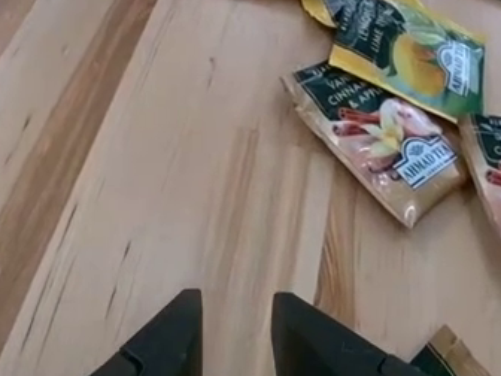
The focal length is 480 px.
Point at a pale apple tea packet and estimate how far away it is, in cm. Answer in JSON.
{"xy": [404, 48], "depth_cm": 21.0}
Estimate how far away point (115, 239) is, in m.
0.16
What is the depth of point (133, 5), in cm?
20.1
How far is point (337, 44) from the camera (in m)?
0.20
